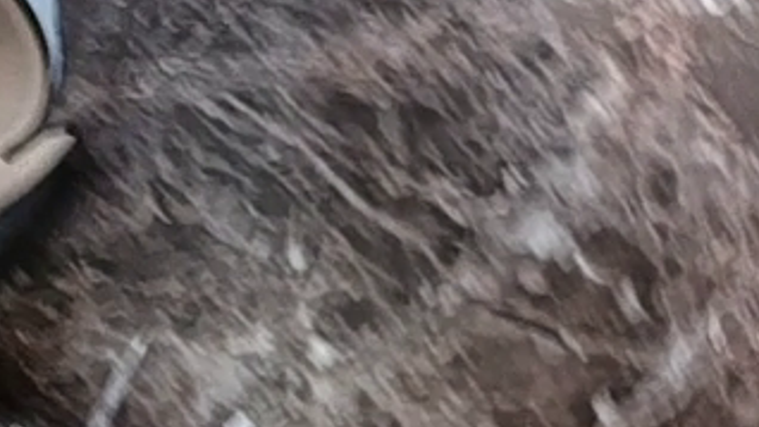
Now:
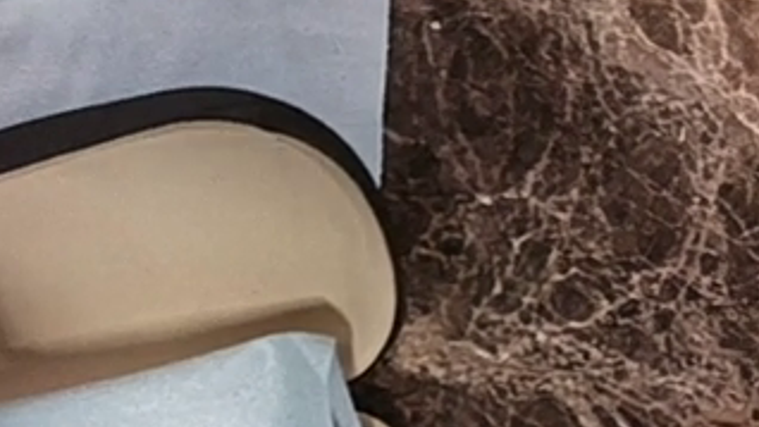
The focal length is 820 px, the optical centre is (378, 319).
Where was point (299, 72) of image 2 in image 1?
out of view
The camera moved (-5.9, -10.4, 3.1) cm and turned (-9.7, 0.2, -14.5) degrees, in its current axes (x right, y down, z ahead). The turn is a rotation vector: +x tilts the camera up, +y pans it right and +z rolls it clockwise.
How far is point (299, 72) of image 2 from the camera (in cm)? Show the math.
In image 1: out of view, so can't triangulate
Estimated depth ≈ 14.5 cm
